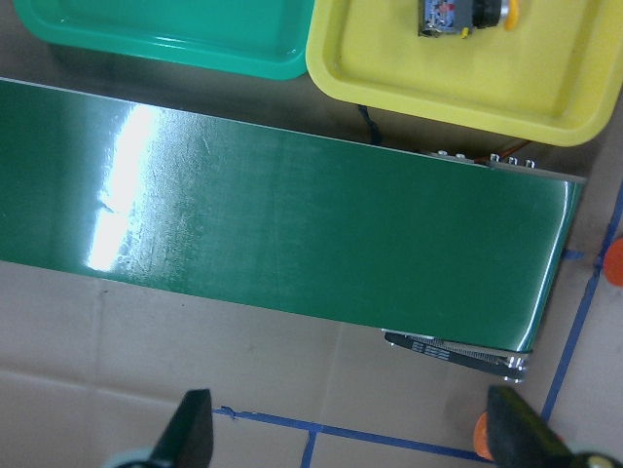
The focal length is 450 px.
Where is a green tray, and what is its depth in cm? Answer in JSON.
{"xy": [256, 38], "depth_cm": 40.2}
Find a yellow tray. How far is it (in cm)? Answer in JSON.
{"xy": [541, 82], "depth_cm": 40.5}
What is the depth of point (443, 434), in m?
0.490
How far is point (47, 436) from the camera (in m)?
0.507
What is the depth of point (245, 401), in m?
0.489
